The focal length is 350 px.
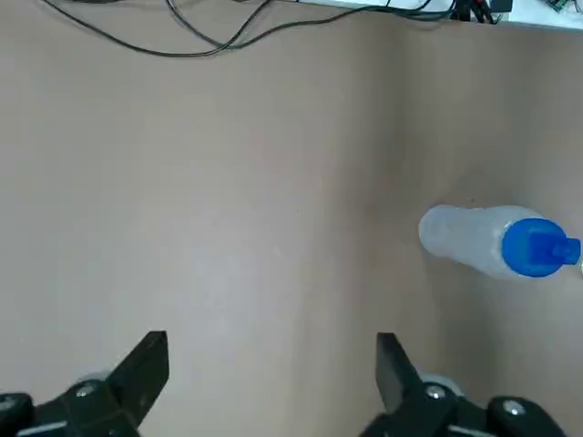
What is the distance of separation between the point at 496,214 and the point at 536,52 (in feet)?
1.23

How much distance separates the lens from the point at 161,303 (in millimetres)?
616

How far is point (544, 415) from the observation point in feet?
0.29

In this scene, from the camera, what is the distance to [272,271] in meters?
0.61

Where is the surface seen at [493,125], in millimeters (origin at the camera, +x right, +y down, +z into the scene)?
(342, -168, 599)

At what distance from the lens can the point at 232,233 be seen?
2.005ft

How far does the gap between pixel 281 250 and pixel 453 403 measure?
0.52 m

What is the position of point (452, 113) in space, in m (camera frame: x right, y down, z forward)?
(0.272, -0.188, 0.599)

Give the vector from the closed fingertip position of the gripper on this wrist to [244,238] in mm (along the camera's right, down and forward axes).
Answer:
(-75, -24, 455)

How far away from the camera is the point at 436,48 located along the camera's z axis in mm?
595

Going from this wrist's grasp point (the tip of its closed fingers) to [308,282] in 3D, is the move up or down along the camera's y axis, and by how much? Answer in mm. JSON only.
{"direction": "down", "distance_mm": 52}

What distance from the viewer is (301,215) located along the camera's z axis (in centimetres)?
60.9

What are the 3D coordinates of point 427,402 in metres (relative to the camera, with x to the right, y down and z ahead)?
(0.035, 0.047, 0.091)

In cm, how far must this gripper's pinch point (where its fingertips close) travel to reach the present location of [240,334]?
49.1

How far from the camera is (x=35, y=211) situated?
1.999ft

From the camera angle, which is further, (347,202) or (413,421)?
(347,202)

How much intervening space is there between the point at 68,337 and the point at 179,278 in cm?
22.6

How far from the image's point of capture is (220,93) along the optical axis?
601 millimetres

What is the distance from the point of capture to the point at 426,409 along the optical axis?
8.9cm

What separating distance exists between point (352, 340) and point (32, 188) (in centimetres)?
61.7

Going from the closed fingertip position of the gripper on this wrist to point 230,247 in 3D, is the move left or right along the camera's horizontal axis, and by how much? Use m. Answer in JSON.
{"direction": "left", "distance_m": 0.101}

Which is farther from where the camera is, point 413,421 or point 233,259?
point 233,259

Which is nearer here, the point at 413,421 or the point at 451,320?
the point at 413,421

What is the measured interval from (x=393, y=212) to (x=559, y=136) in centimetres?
31.3

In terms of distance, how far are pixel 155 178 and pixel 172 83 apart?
0.17 m
